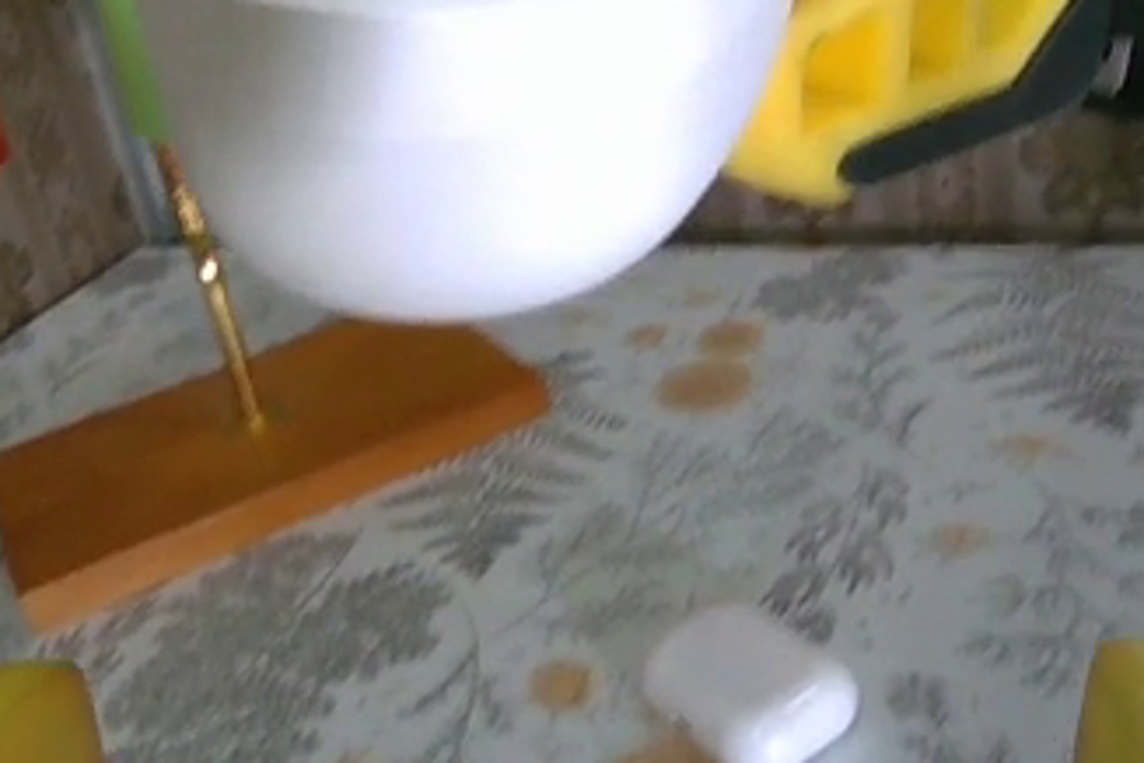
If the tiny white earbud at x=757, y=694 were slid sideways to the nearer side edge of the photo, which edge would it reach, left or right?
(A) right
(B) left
A
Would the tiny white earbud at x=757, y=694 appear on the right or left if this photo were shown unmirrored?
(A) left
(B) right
B
